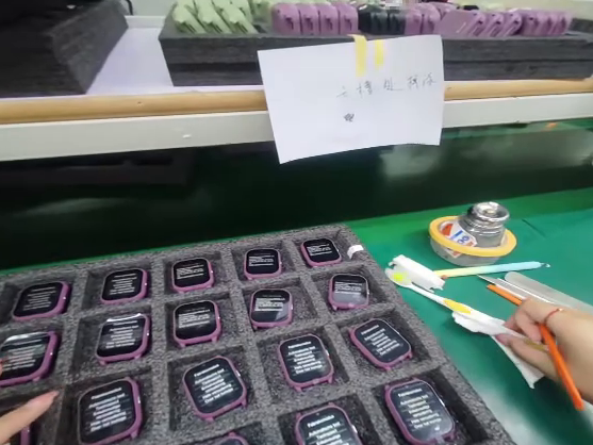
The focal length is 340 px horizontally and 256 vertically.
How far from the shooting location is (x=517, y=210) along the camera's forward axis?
0.524m

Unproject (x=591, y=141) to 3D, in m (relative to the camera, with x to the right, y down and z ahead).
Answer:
(0.947, -0.345, 1.049)

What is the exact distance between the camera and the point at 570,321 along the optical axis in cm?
25.6

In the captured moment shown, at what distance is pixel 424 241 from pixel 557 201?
0.985 feet

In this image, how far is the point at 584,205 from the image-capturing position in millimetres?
537

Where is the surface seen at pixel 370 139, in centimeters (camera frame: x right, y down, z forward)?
(6.2, -9.0, 27.8)

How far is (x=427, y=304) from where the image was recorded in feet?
1.151

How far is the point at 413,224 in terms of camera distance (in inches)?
20.08

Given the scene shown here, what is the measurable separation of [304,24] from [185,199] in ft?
1.658

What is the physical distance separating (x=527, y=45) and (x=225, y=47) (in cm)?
23.4

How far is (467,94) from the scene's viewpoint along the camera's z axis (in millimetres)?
277

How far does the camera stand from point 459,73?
27.1cm

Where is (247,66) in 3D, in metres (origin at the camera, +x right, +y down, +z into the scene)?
(-0.033, -0.141, 0.233)

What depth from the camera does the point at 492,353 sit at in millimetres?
311

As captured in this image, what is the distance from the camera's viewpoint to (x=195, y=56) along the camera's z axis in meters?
0.223

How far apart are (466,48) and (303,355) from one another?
0.341 metres

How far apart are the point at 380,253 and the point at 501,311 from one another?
153mm

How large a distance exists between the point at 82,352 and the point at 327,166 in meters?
0.591
